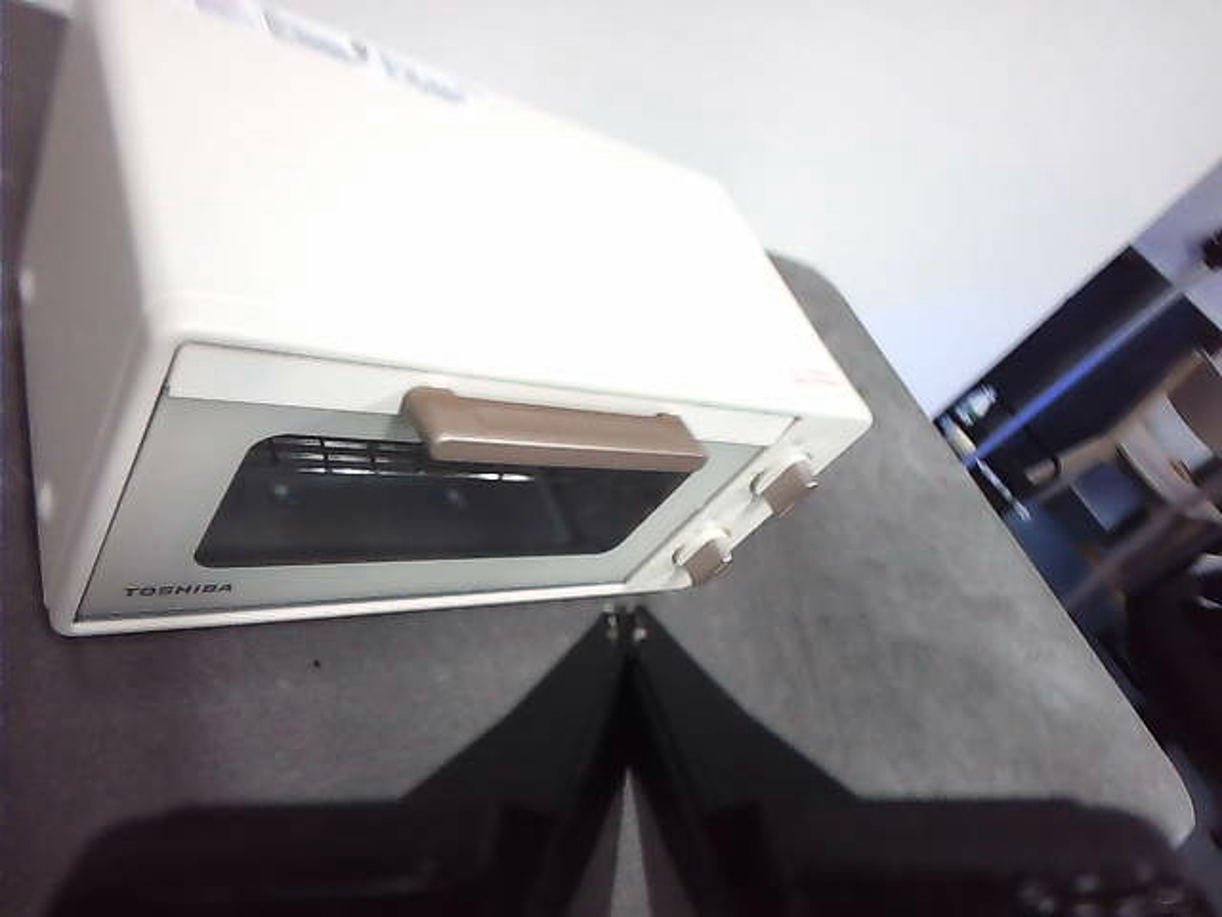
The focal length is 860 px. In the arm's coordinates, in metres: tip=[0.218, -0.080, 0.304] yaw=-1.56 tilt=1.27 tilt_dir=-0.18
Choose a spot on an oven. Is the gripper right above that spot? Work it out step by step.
Oven: pixel (440, 363)
Going straight down, the gripper lands: below the image
Error right in the image ~ -0.019 m
Error up in the image ~ 0.175 m
Image right, in the arm's axes = (cos(yaw), sin(yaw)) = (cos(-1.56), sin(-1.56)) = (0.011, -1.000)
Image up, in the arm's axes = (-sin(yaw), cos(yaw)) = (1.000, 0.011)
Move = error right * image right + error up * image up = -0.019 * (0.011, -1.000) + 0.175 * (1.000, 0.011) = (0.175, 0.021) m
Target = tip + move = (0.218, -0.080) + (0.175, 0.021) = (0.393, -0.059) m
Length of the move = sqrt(0.175**2 + 0.021**2) = 0.176 m
Lined up (within 0.02 m)? 0.176 >= 0.02, so no
